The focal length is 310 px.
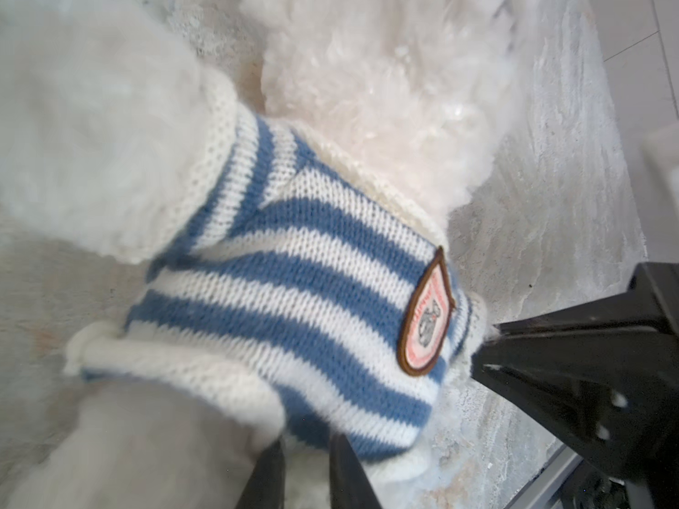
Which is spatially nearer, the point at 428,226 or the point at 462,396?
the point at 428,226

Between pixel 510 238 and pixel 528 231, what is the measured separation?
3.4cm

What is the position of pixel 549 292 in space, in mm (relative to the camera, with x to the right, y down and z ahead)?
(206, 37, 329)

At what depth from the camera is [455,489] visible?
0.714 ft

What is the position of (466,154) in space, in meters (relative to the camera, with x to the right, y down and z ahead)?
(0.045, -0.033, 0.119)

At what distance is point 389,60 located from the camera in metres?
0.10

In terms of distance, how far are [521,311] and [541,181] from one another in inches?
5.47

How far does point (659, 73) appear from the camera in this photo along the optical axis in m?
0.51

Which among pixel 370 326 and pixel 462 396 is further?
pixel 462 396

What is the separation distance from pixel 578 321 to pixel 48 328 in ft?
0.73

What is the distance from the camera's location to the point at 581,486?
288 millimetres

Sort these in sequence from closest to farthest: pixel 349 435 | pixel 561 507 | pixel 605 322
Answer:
1. pixel 349 435
2. pixel 605 322
3. pixel 561 507

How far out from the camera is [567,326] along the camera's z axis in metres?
0.15

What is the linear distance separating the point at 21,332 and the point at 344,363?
0.12m

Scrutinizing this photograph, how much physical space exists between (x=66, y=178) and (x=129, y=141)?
0.043 feet

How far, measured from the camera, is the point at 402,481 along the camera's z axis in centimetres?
11.4

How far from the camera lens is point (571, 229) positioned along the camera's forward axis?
14.75 inches

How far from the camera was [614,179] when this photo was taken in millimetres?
468

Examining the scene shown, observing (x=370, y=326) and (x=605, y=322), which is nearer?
(x=370, y=326)

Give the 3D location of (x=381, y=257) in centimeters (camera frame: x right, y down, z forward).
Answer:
(1.2, 0.1, 9.6)

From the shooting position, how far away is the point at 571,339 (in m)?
0.14

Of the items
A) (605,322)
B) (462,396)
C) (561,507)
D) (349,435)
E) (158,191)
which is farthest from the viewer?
(561,507)

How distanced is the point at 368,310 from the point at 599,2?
71.5cm
